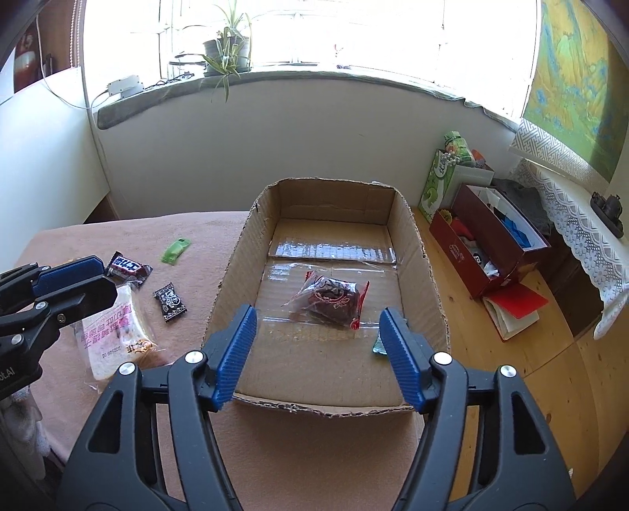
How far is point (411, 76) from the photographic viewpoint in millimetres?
1107

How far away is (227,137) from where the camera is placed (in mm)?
613

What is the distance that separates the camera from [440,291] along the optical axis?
0.58 m

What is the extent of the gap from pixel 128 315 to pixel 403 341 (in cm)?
24.0

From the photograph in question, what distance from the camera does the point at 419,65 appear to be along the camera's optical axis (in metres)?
1.05

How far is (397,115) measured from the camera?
1.995ft

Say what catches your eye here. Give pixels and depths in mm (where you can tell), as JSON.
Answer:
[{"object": "clear-wrapped brown cake", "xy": [334, 300]}, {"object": "bread slice pack", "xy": [113, 333]}, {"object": "small green candy", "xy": [377, 347]}, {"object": "green carton", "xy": [436, 185], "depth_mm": 716}, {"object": "green packet", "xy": [176, 250], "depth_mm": 285}, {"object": "open cardboard box", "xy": [428, 275], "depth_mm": 197}]

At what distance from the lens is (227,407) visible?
0.536 feet

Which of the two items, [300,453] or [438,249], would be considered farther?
[438,249]

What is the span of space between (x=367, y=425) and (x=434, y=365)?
0.14 metres

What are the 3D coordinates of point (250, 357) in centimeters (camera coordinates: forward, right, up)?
(19.5, -5.8, -9.8)

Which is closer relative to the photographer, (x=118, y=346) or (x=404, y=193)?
(x=118, y=346)

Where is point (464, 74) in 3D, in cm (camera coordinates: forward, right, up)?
(105.0, 97.1, 114.0)

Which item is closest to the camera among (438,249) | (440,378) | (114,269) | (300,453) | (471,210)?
(440,378)

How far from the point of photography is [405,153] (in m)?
0.70

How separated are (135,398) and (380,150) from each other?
77.4 centimetres

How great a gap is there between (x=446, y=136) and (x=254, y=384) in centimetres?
81.4

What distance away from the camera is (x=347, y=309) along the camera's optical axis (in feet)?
0.69
